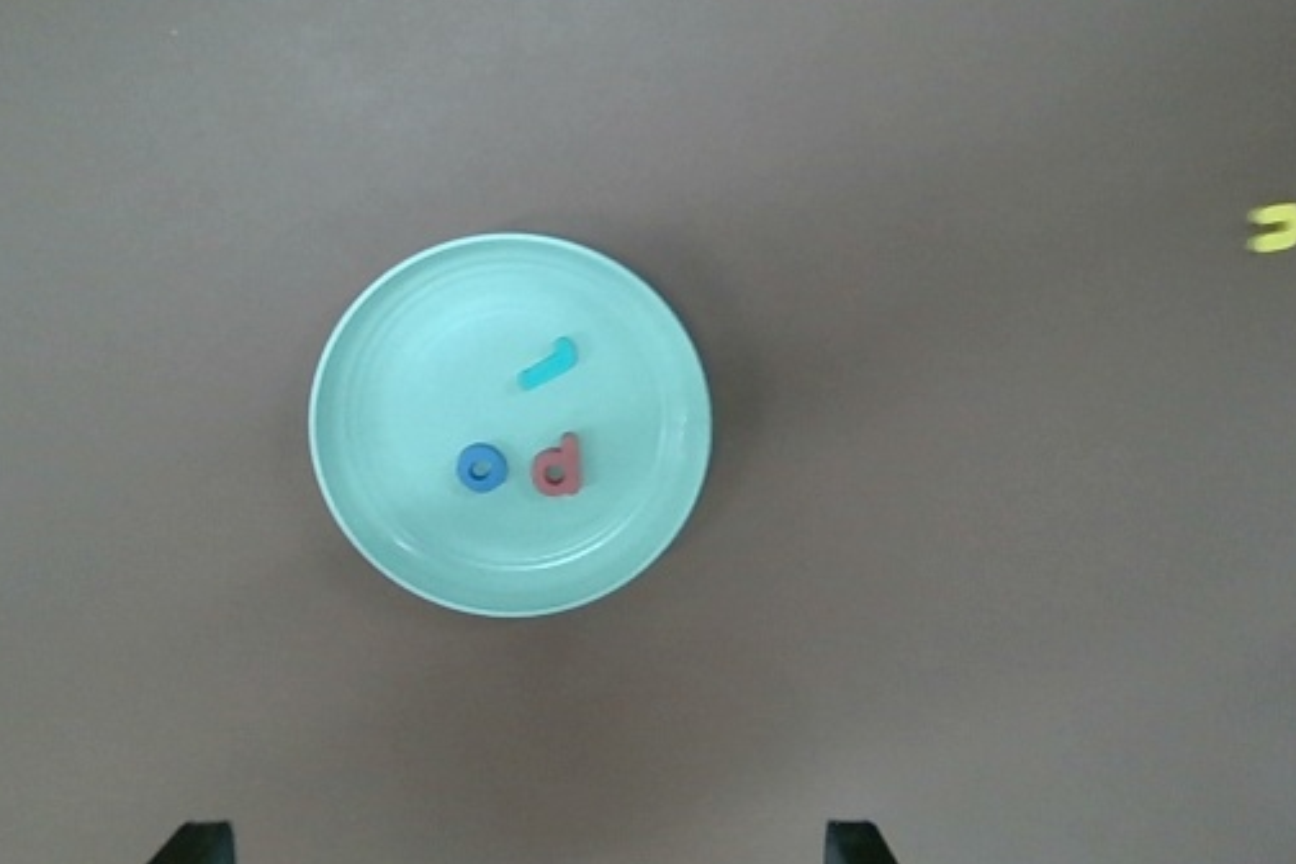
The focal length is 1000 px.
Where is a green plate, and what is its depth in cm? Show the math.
Position in the image: (513, 351)
Edges: (309, 425), (711, 425)
Apparent span = 711 - 309 = 402 px
Actual span: about 19.7 cm
Distance from the camera = focal length * actual span / apparent span = 1000 * 19.7 / 402 = 49.0 cm
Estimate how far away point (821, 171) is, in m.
0.490
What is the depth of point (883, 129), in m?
0.487
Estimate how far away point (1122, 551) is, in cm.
56.5
